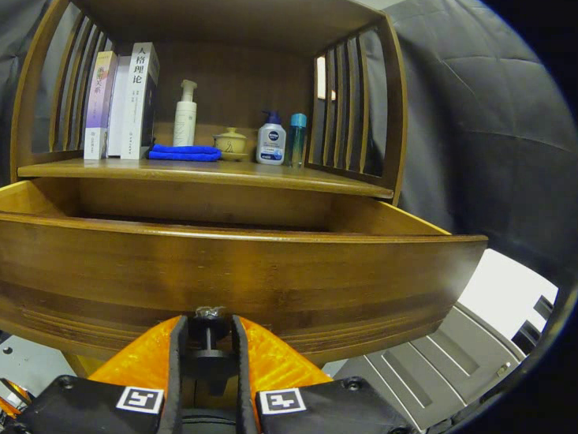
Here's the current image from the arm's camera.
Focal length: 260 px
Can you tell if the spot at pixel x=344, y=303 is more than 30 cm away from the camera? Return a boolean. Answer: False
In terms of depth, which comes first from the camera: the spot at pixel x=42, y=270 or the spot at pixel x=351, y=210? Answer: The spot at pixel x=42, y=270.
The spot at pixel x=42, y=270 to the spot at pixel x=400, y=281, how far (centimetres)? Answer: Just about 24.6 cm.
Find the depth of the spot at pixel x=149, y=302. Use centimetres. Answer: Around 12.3 cm.
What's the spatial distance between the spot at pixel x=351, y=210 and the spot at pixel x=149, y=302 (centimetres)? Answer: My estimate is 36.4 cm.
